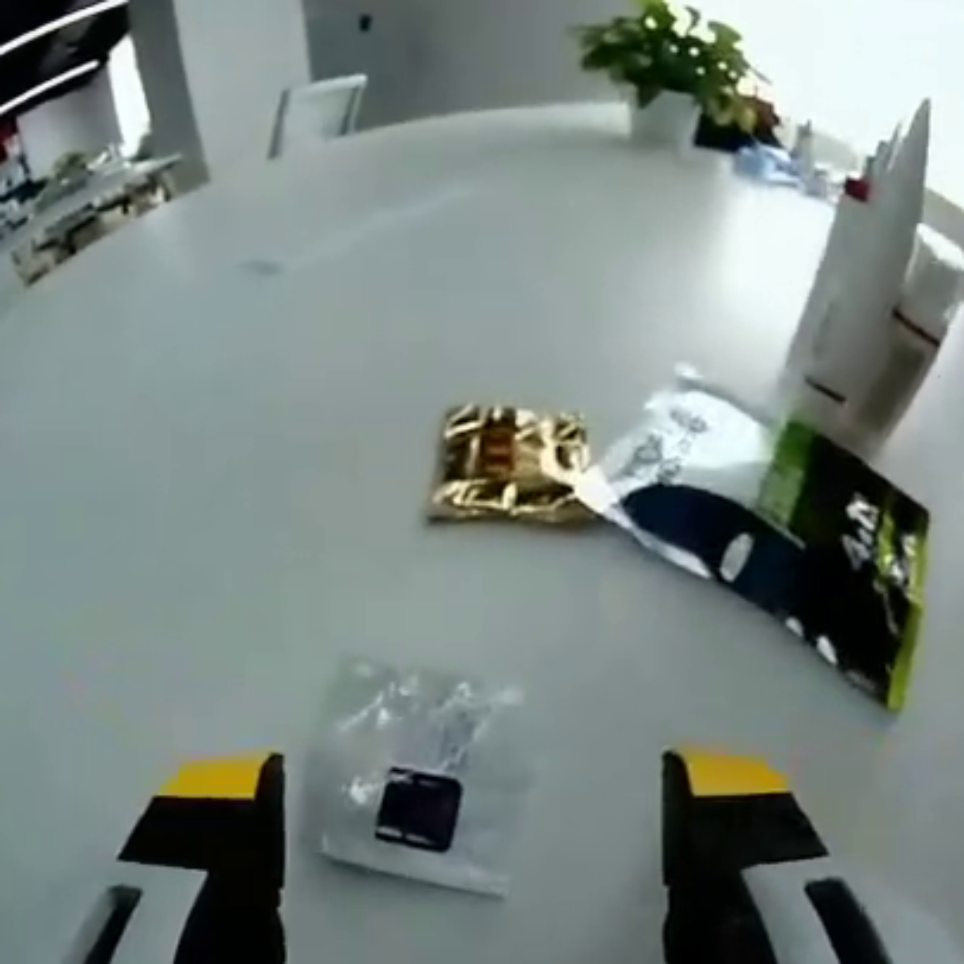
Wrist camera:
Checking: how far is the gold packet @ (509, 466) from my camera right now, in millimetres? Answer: Roughly 199 mm.
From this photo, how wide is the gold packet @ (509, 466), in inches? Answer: Around 2.3 in across.
